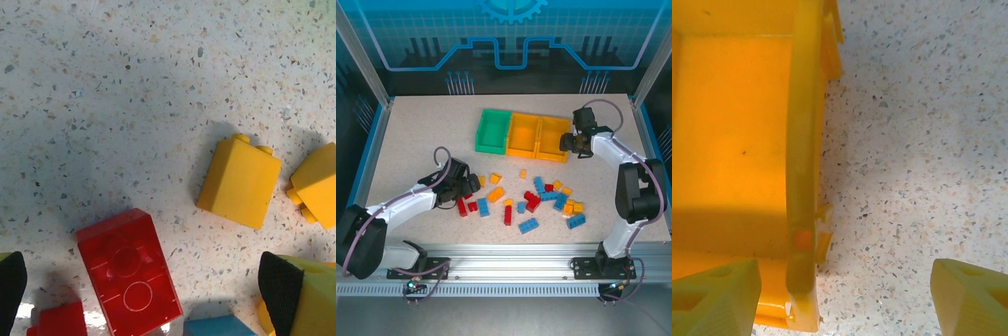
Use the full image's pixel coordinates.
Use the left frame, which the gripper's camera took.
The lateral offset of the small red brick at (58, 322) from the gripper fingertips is 4 centimetres to the left.
